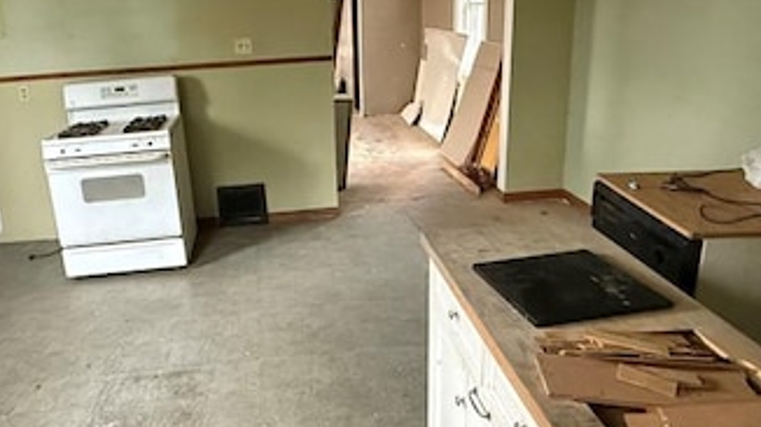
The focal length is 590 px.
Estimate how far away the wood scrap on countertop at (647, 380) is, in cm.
105.4
